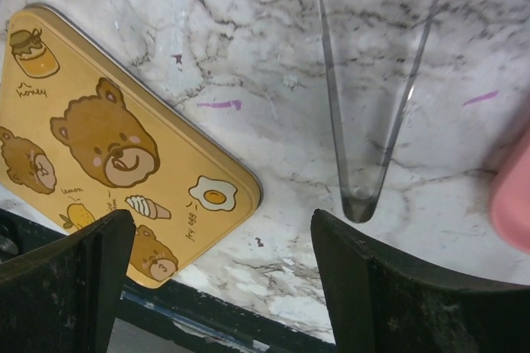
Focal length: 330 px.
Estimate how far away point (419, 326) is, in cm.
6.3
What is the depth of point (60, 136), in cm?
23.1
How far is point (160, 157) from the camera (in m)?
0.209
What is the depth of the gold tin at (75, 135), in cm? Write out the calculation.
Real size ≈ 18.1 cm
Edges: (2, 75), (210, 247)
Apparent size = √((210 - 2)² + (247 - 75)²) = 270 px
Depth = focal length × real size / apparent size = 330 × 18.1 / 270 = 22.1 cm
